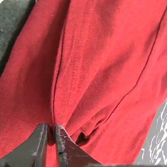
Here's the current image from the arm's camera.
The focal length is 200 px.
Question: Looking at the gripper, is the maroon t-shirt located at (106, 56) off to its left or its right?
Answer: right

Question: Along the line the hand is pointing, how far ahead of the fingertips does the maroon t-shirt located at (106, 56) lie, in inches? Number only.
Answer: 3.3

